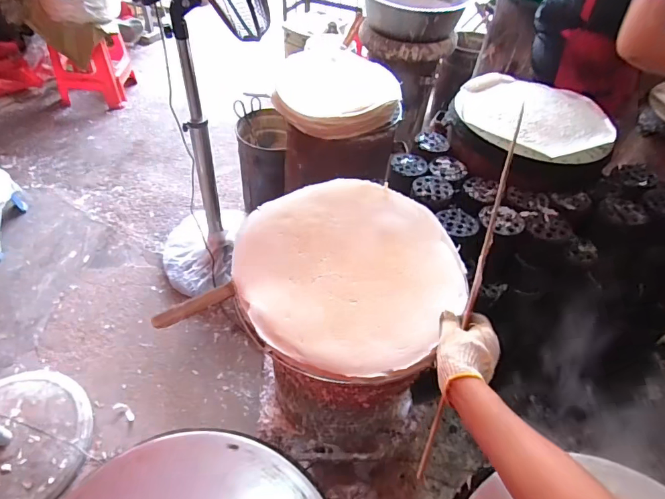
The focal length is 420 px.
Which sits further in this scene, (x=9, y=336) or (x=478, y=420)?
(x=9, y=336)

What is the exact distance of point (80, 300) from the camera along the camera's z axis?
5.096 ft

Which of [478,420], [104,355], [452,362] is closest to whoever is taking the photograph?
[478,420]

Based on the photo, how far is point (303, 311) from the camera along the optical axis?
0.638 m

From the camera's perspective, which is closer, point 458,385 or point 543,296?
point 458,385

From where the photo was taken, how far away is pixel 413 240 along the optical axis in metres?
0.749

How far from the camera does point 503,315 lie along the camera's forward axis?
3.652ft

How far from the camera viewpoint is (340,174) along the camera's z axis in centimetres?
142.8

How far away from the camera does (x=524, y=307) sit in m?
1.092

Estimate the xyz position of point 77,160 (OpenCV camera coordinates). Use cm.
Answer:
(-136.1, -47.4, 212.1)

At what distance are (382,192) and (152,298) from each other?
1.163 meters

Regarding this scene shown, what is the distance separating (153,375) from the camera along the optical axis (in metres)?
1.402

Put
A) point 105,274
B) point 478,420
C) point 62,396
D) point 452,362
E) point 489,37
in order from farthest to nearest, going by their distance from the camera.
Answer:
point 489,37 → point 105,274 → point 62,396 → point 452,362 → point 478,420

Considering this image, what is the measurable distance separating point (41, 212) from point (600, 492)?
2.186 metres

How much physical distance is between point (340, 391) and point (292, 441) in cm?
77.1

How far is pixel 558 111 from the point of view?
1.224 m

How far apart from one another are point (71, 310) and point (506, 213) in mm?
1526

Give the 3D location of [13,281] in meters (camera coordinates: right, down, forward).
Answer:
(-1.304, 0.130, 1.605)

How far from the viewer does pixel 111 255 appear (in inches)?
67.49

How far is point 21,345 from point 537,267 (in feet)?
5.485

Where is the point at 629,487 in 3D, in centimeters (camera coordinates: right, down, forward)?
(37.0, 29.9, 55.7)

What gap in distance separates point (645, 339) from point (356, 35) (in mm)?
1952

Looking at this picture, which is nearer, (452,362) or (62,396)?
(452,362)
